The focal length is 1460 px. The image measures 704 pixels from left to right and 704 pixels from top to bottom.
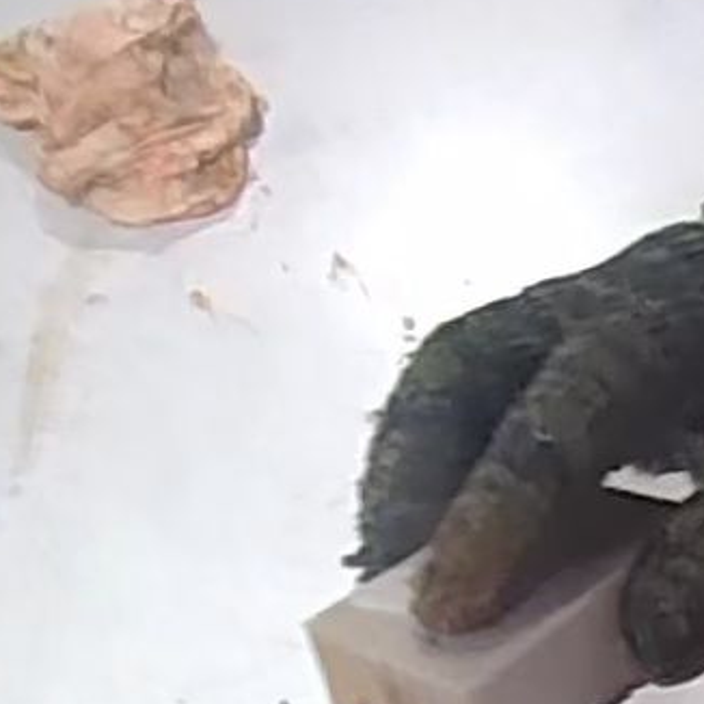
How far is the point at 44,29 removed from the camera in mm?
674

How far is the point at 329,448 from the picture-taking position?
56.3cm

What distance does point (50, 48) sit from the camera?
2.207 feet

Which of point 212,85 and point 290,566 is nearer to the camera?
point 290,566

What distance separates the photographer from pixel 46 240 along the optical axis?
0.657 metres

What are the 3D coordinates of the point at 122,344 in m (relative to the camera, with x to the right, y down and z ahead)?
(-0.095, -0.003, 0.608)

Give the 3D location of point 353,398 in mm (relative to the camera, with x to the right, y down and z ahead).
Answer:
(0, 19, 579)

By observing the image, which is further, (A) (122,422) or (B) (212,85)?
(B) (212,85)

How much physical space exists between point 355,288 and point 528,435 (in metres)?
0.351

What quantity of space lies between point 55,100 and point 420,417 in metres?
0.408

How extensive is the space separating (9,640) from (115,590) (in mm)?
42

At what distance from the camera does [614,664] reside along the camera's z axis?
0.270 meters

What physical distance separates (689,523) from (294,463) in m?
0.308

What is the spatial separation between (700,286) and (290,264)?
358mm

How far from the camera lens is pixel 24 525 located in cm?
55.7

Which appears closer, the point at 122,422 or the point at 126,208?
the point at 122,422

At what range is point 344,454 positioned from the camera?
0.560 meters

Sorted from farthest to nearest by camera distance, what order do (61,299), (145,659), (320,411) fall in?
(61,299)
(320,411)
(145,659)

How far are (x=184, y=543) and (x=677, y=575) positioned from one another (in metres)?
0.304

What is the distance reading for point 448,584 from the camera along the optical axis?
26.4 cm

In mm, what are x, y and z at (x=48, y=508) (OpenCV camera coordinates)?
(-117, 60, 562)

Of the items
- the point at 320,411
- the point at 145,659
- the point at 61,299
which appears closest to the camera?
the point at 145,659

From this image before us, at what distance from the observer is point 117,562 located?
541 millimetres
